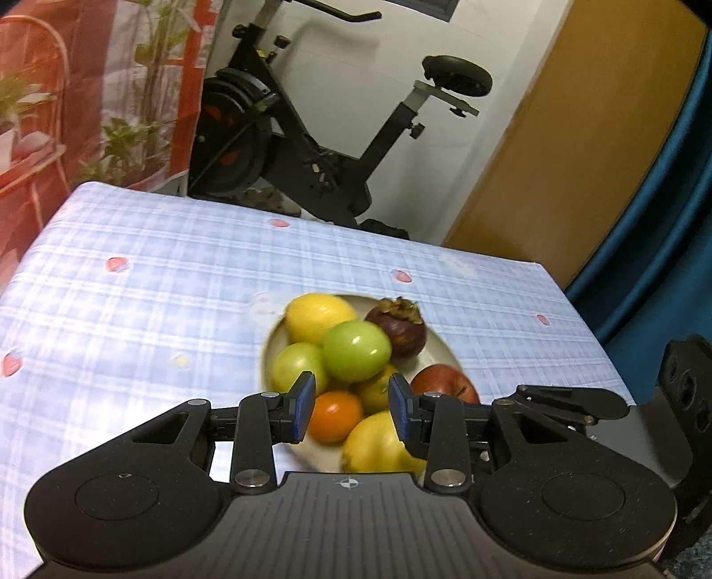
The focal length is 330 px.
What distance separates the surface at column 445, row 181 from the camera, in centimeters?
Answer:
113.9 centimeters
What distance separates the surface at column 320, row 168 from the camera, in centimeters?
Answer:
100.4 centimeters
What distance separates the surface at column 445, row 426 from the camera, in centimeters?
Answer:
8.4 centimeters
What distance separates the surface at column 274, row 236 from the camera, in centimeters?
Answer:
39.9 centimeters
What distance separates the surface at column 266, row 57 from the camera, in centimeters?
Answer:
85.3 centimeters
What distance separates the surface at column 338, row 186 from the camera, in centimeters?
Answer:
104.5 centimeters
